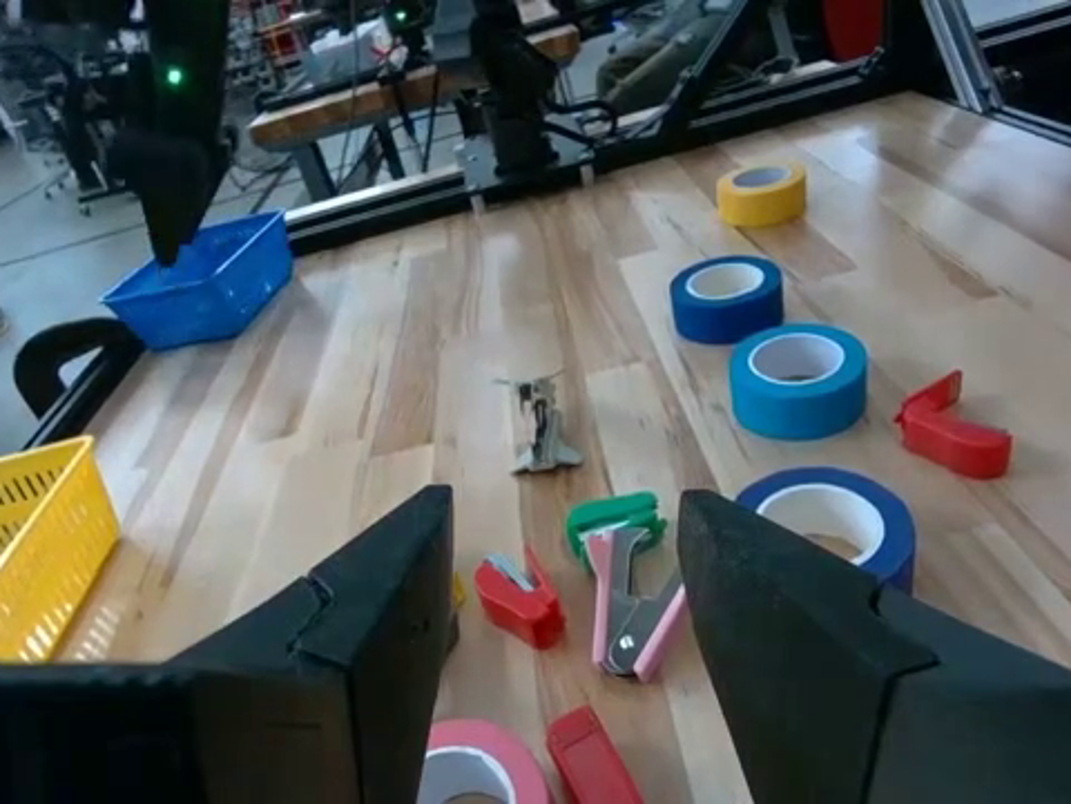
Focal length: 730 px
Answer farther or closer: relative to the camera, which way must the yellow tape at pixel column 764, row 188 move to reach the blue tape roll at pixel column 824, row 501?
closer
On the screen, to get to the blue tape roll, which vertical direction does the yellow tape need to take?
down
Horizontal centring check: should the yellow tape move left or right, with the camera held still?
left
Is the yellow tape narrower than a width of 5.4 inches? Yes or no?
yes
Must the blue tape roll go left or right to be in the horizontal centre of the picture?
left
